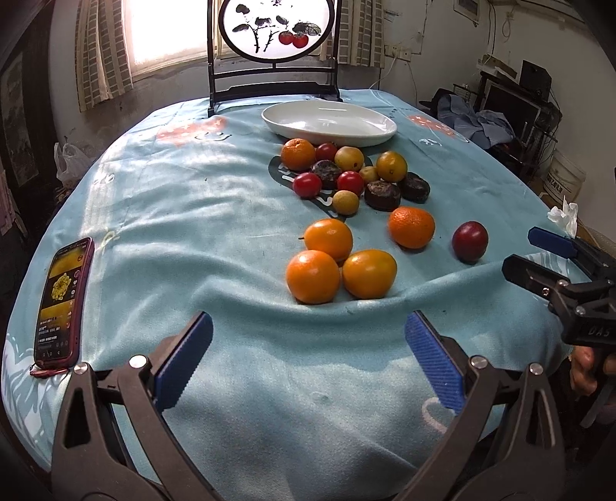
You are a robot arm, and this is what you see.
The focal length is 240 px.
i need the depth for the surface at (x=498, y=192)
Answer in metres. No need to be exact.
~0.29 m

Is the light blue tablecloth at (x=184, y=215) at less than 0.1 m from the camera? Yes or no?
No

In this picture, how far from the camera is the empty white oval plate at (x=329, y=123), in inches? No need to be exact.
~17 in

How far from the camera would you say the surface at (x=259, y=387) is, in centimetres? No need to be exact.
~12 cm

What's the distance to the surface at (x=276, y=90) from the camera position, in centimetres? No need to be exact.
~56 cm

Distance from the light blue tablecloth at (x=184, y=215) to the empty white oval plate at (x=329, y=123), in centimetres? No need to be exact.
~35 cm

